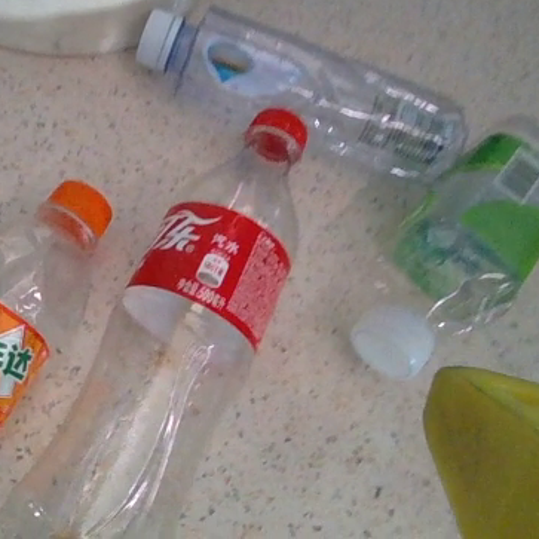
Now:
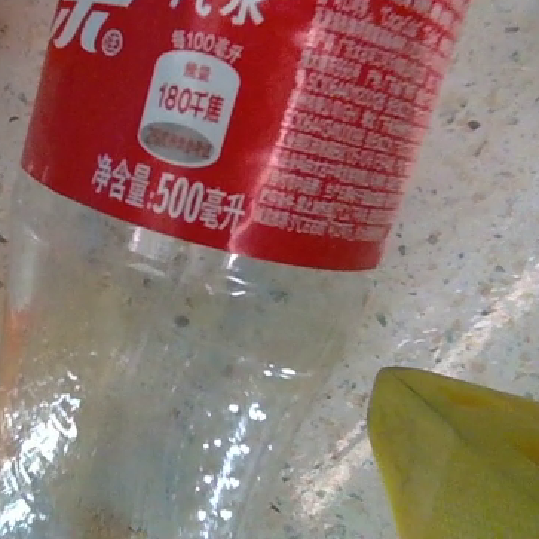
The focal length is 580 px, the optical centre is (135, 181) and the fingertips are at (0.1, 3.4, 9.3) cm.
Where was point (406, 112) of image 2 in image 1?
[269, 296]
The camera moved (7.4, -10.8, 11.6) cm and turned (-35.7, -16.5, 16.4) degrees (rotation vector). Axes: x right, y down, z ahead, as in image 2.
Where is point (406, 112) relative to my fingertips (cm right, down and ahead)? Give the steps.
Same point in image 1: (269, 296)
Lens distortion: small
Corrected for the turn = (269, 296) rotated by (35.7, 16.5, -16.4) degrees = (468, -177)
Shift in y = -177 - 112 = -289 px
Pixels from centre = -177 - 181 = -358 px
Depth = (focal length × move down - pixels from centre × move ahead) / shift = (580 × (-10.8) - (-358) × 11.6) / (-289) = (-6264 - (-4152.8)) / (-289) = -2111.2 / (-289) = 7.3 cm
Right of the camera = (x - centre x) × depth / focal length = (406 - 135) × 7.3 / 580 = 3.4 cm
Down from the camera = (y - centre y) × depth / focal length = (112 - 181) × 7.3 / 580 = -0.9 cm
Offset = (right, down, depth) - fingertips = (3.4, -0.9, 7.3) - (0.1, 3.4, 9.3) = (3.3, -4.3, -2.0) cm
Between the fingers? no
